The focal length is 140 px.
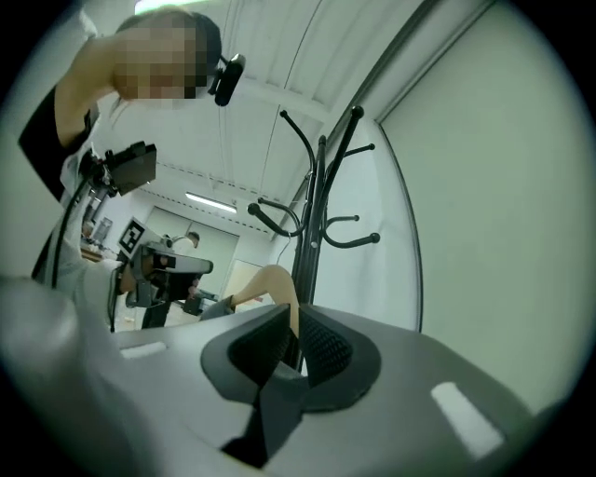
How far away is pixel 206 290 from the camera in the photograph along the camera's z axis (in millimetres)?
3258

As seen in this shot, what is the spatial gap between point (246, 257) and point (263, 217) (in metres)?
4.037

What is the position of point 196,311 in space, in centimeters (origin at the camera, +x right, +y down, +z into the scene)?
(-226.5, 169.0, 255.1)

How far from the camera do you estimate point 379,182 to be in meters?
0.578

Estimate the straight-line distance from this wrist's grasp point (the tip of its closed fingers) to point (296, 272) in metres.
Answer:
0.156

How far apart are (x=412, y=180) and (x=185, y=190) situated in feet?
14.009

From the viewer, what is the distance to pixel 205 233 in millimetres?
3805

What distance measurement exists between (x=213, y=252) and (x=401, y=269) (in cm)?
433.1

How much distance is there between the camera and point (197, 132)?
153.8cm

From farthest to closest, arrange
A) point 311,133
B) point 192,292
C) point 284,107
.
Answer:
1. point 311,133
2. point 284,107
3. point 192,292

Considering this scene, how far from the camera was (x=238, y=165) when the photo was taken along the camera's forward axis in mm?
2086

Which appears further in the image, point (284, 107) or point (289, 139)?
point (289, 139)

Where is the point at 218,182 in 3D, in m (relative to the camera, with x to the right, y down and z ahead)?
(-1.605, -1.107, 2.530)

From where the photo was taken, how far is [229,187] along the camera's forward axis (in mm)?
2596

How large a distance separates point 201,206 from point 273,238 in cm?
237.3

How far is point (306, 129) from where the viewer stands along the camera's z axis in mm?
1403

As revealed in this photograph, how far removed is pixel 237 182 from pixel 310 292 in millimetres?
2777

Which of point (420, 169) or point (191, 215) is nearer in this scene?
point (420, 169)

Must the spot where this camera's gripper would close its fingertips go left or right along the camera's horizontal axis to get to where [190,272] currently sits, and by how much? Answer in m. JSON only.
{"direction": "left", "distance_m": 0.188}

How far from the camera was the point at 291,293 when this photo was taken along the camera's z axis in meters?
0.194

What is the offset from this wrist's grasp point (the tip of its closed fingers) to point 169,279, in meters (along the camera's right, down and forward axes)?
(-0.235, 0.029, 0.097)

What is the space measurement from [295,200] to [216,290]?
3134 mm

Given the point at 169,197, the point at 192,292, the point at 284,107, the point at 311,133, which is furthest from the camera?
the point at 169,197

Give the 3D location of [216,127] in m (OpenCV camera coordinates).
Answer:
(-1.099, -1.486, 1.465)

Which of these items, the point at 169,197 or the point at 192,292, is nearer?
the point at 192,292

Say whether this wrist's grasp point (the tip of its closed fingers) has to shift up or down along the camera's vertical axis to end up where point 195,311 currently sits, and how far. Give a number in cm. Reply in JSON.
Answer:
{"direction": "down", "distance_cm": 162.9}

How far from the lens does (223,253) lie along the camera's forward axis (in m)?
3.806
